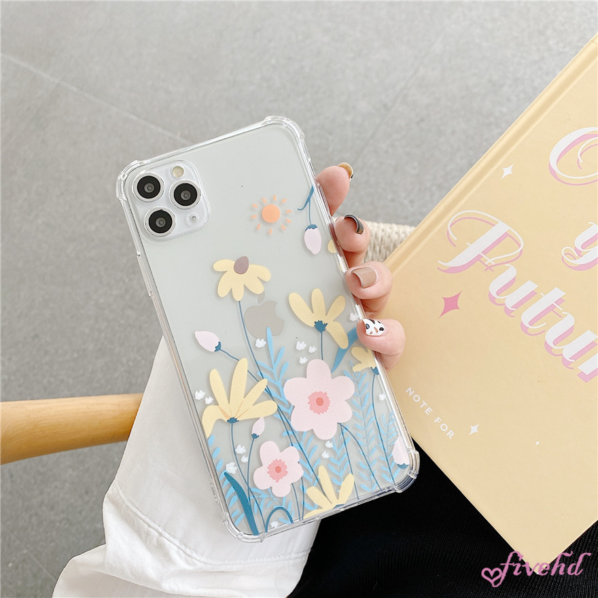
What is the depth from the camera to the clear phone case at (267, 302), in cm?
23.6
